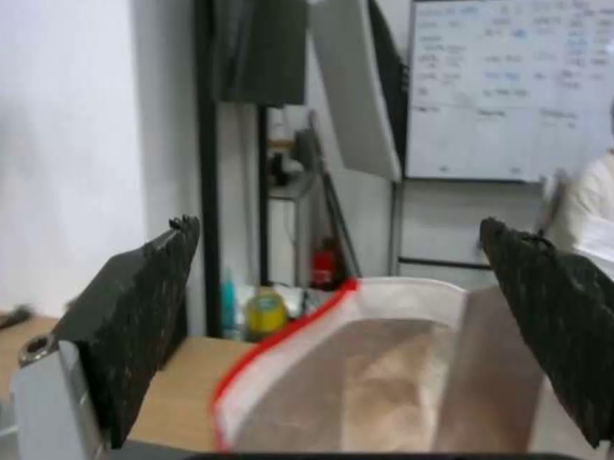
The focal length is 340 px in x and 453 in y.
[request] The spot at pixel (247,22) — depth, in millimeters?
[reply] 818 millimeters
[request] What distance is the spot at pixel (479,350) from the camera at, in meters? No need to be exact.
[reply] 0.31 meters
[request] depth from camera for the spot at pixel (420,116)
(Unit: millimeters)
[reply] 2604 millimeters
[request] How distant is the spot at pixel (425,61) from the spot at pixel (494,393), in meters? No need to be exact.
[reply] 2.53 meters
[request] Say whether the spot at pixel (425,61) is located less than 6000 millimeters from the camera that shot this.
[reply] yes
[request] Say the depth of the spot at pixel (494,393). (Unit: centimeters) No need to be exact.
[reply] 33 centimeters
